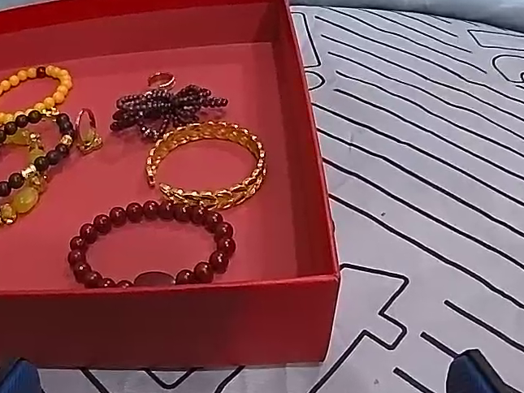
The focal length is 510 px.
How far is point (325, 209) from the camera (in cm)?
15.4
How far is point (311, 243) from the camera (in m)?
0.192
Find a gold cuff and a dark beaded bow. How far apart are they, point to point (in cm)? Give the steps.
Gold cuff: pixel (202, 131), depth ~ 26.1 cm
Dark beaded bow: pixel (162, 109), depth ~ 26.6 cm
Gap across the image ~ 2.6 cm
Depth gap = 26.6 - 26.1 = 0.5 cm
Distance = sqrt(gap across the image**2 + depth gap**2) = sqrt(2.6**2 + 0.5**2) = 2.6 cm
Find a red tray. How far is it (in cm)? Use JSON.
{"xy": [221, 36], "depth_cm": 32.9}
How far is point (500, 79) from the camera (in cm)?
29.8
